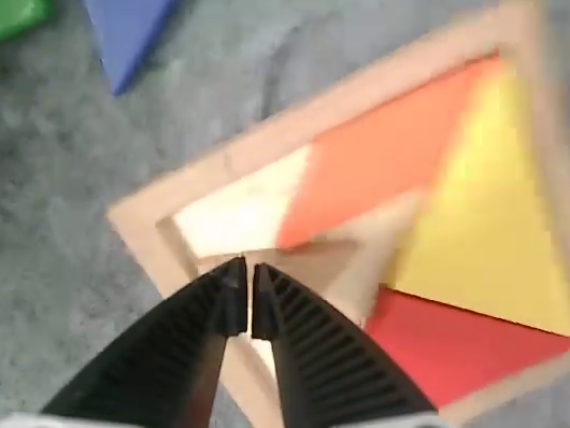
* **the square wooden tray located at column 137, row 220 camera distance:** 13.4 centimeters
* **pixel column 344, row 70 observed depth:** 13.0 centimeters
* **pixel column 316, row 30/pixel column 141, row 285 farther from lens:** Pixel column 141, row 285
* **estimated depth of pixel column 183, row 323:** 10.0 centimeters
* **pixel column 66, row 217 range from camera:** 14.2 centimeters
* **direct distance the square wooden tray located at column 137, row 220–pixel column 254, row 58:** 5.5 centimeters
* **range to pixel column 254, row 58:** 12.8 centimeters
